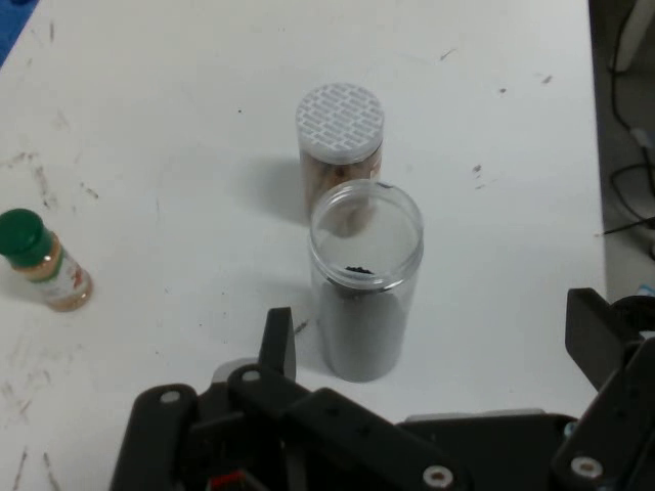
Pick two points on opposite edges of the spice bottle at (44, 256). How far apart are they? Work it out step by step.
True size ≈ 3.3 cm
Endpoints: (24, 276), (59, 242)
Apparent size = √((59 − 24)² + (276 − 242)²) = 49 px
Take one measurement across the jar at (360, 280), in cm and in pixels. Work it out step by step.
True size ≈ 5.9 cm
Endpoints: (312, 282), (415, 278)
Apparent size = √((415 − 312)² + (282 − 278)²) = 103 px
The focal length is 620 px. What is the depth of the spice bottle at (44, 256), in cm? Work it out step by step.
Distance = focal length × true size / apparent size = 620 × 3.3 / 49 = 41.8 cm
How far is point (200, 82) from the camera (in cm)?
62.0
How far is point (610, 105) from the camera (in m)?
1.31
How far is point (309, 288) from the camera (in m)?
0.51
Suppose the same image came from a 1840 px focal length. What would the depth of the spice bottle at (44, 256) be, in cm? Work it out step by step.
Distance = focal length × true size / apparent size = 1840 × 3.3 / 49 = 123.9 cm
